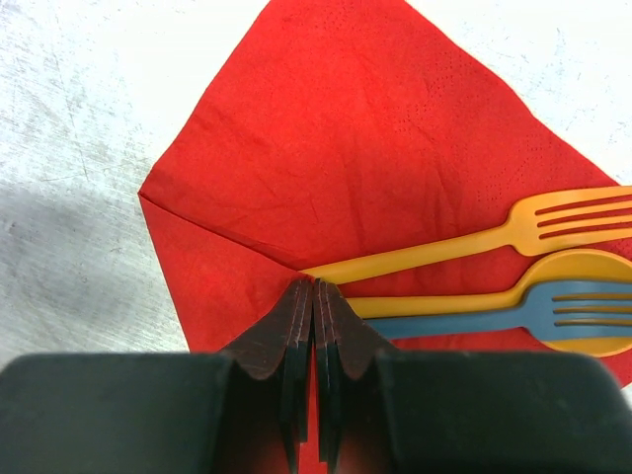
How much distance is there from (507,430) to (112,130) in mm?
167

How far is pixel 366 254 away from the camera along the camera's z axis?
15.5 centimetres

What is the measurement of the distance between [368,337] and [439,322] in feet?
0.246

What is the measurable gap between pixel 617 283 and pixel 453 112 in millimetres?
89

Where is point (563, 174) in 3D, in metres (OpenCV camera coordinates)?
(0.094, -0.023, 0.146)

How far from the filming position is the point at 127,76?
15.0cm

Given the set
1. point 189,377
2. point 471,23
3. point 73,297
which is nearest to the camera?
point 189,377

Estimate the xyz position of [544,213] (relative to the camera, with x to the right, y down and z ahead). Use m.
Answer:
(0.087, -0.008, 0.146)

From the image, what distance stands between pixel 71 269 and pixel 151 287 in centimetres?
3.5

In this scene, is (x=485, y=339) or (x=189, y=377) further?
(x=485, y=339)

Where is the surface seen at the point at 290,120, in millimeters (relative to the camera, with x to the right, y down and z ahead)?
(-9, -44, 148)

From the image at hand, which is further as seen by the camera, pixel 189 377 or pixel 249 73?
pixel 249 73

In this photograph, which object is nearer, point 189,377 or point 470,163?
point 189,377

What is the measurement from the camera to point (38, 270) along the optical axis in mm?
165

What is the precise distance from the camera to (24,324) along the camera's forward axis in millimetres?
169

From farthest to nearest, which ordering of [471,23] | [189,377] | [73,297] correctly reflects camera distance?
1. [73,297]
2. [471,23]
3. [189,377]

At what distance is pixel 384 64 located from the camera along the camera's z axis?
143 mm

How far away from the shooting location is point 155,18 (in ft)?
0.481

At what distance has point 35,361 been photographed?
33 mm

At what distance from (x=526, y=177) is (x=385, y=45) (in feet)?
0.238

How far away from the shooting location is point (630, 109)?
14.3 centimetres

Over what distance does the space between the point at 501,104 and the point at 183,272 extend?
140mm

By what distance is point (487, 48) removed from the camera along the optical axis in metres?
0.142
